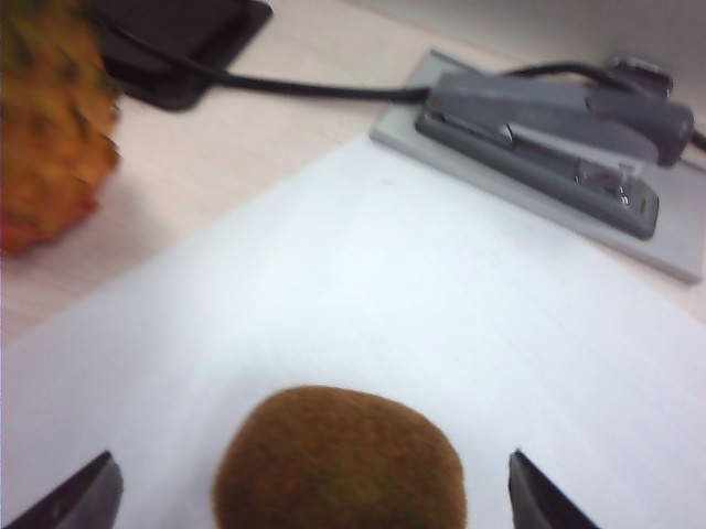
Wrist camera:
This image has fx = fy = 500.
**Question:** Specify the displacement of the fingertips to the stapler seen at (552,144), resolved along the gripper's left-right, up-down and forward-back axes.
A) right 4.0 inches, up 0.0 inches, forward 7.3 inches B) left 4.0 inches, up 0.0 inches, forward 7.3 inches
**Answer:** A)

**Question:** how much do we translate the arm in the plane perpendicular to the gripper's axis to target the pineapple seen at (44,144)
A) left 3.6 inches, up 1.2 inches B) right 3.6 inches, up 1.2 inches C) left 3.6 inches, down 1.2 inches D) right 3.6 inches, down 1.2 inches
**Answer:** A)

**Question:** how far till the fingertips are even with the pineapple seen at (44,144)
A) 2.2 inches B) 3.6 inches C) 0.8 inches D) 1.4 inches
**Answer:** B)

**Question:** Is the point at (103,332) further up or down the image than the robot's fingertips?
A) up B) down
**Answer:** A)

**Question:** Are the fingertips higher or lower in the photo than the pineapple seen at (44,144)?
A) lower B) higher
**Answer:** A)

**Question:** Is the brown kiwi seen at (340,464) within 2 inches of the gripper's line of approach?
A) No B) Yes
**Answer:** B)

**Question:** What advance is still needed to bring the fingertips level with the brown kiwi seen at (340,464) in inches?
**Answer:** 0.7 inches

